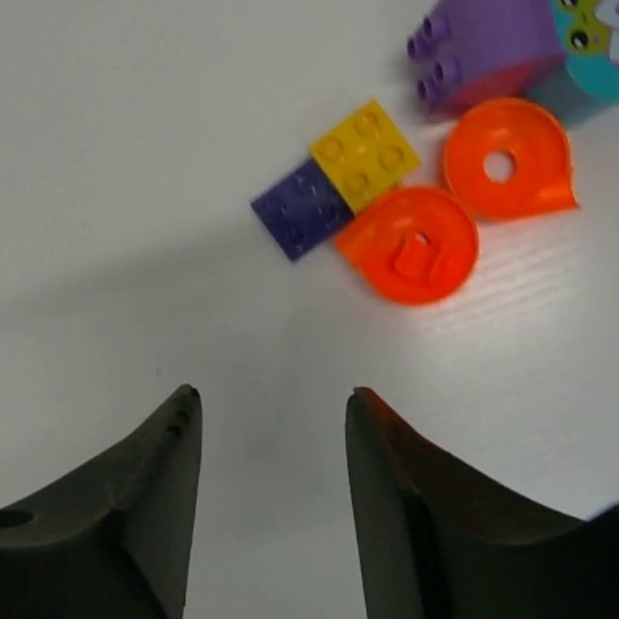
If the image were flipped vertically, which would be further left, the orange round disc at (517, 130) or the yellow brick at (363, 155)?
The yellow brick.
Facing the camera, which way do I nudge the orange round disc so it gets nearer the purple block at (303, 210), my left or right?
Right.
